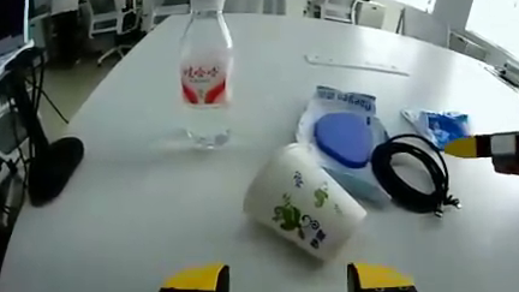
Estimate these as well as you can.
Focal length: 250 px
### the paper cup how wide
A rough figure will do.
8 centimeters

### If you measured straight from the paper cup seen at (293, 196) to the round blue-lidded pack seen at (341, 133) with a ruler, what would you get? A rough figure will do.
16 centimeters

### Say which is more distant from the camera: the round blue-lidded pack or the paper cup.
the round blue-lidded pack

